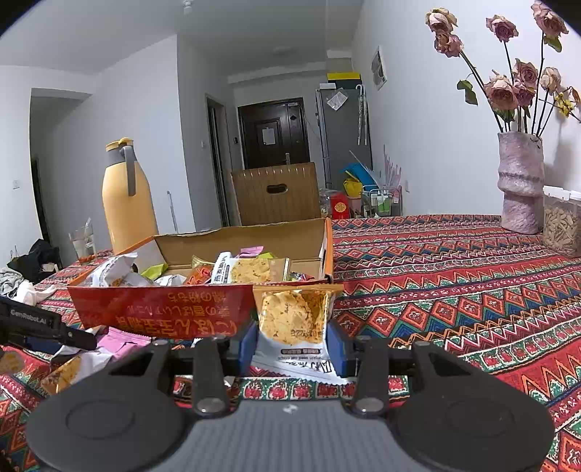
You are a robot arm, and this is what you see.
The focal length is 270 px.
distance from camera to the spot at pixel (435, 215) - 62.5 cm
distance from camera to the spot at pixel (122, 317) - 25.0 cm
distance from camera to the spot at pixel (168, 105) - 229.6 cm
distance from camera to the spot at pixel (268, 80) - 394.8 cm
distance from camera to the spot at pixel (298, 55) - 322.4 cm
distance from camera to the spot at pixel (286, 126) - 431.2 cm
